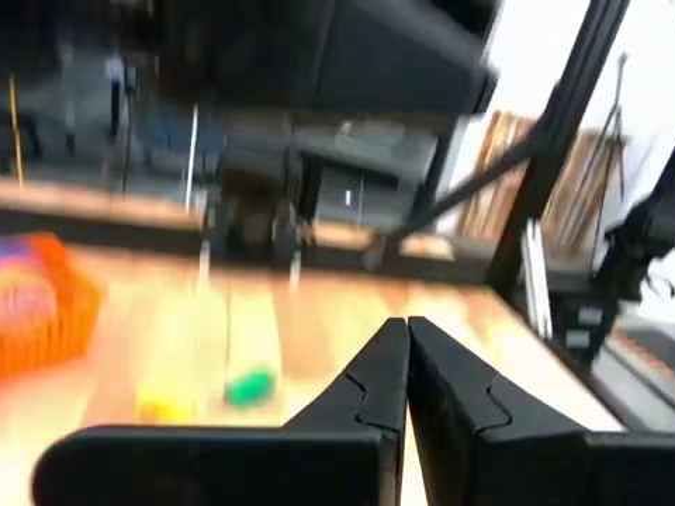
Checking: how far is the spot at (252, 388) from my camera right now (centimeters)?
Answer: Depth: 36 cm.
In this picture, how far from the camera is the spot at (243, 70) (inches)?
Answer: Looks like 5 in.
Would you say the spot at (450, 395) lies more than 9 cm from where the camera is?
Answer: nope
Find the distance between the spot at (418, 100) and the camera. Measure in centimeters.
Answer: The depth is 11 cm.
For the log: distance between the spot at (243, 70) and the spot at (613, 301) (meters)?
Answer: 0.79 m or so.
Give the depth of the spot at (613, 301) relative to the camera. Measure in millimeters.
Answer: About 729 mm from the camera.
